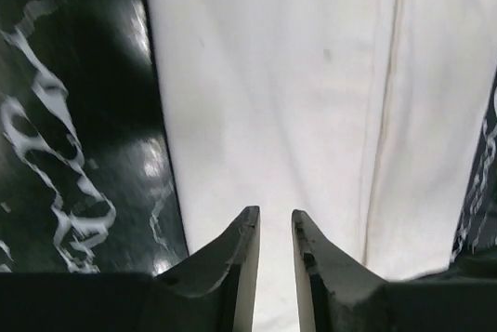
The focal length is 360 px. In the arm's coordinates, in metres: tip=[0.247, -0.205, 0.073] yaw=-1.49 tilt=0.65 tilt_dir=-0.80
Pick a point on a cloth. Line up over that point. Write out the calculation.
Cloth: pixel (327, 70)
Spot straight below the gripper: (220, 162)
Error right in the picture ≈ 0.067 m
Error up in the picture ≈ 0.043 m
Picture right, in the arm's axes = (cos(yaw), sin(yaw)) = (cos(-1.49), sin(-1.49)) = (0.081, -0.997)
Picture up, in the arm's axes = (-sin(yaw), cos(yaw)) = (0.997, 0.081)
Move = error right * picture right + error up * picture up = 0.067 * (0.081, -0.997) + 0.043 * (0.997, 0.081) = (0.048, -0.063) m
Goal = tip + move = (0.247, -0.205) + (0.048, -0.063) = (0.295, -0.268) m
Distance to move = sqrt(0.048^2 + (-0.063)^2) = 0.079 m
Lined up already (within 0.02 m)? 0.079 >= 0.02, so no
